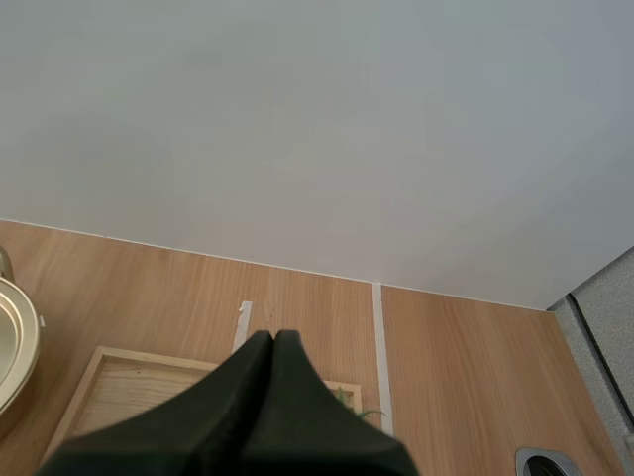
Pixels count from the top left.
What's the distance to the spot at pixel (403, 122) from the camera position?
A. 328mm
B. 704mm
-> A. 328mm
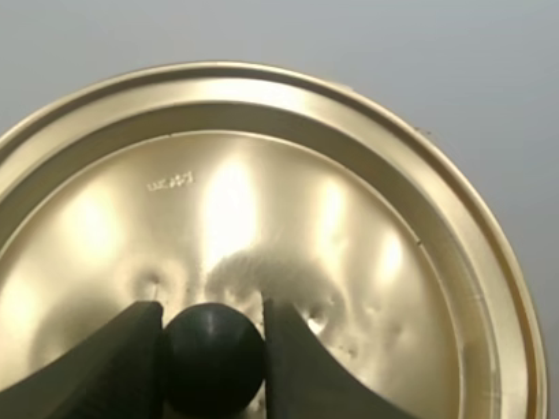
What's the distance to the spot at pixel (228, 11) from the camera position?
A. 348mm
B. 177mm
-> A. 348mm
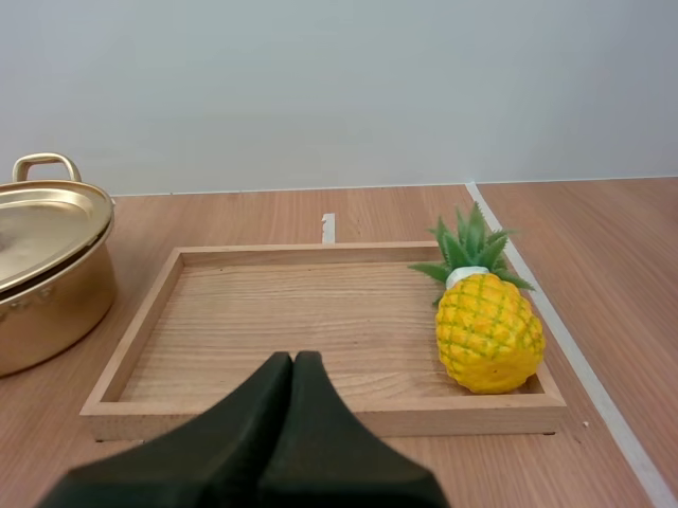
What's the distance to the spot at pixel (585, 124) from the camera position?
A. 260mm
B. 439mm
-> B. 439mm
